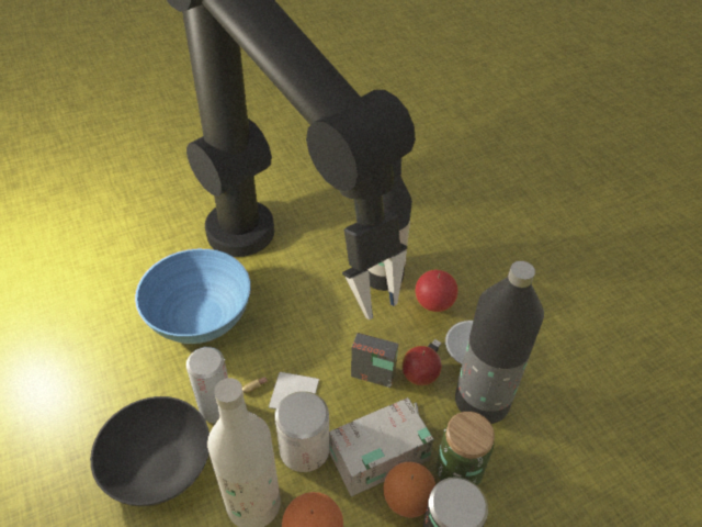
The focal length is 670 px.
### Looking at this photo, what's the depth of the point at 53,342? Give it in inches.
Around 44.7in

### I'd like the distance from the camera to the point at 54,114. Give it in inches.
Around 61.4in

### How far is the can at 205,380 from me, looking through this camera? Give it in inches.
Around 37.2in

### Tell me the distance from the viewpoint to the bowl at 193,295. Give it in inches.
Around 47.2in

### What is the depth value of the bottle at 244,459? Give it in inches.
Around 31.0in

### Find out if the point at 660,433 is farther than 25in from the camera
Yes

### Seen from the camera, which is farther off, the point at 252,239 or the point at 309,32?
The point at 309,32

